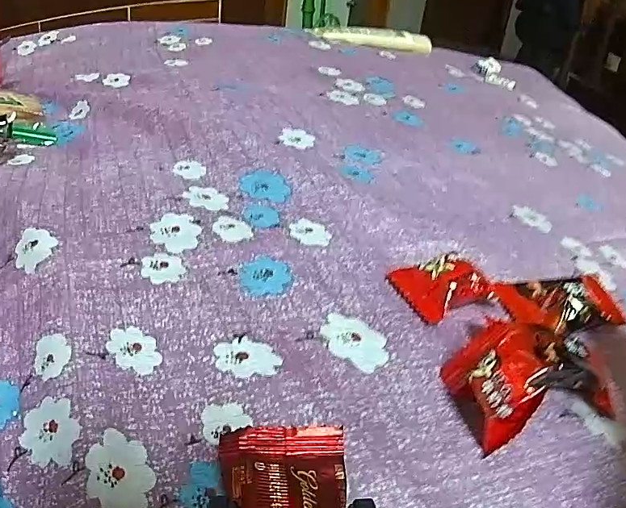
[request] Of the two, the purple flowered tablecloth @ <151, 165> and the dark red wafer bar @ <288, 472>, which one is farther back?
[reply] The purple flowered tablecloth.
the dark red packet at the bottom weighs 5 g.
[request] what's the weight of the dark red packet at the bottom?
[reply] 5 g
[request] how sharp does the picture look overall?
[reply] a bit soft and grainy
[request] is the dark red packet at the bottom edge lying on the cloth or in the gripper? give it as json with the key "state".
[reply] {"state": "in the gripper"}
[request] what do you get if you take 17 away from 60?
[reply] taking 17 away from 60 leaves 43.
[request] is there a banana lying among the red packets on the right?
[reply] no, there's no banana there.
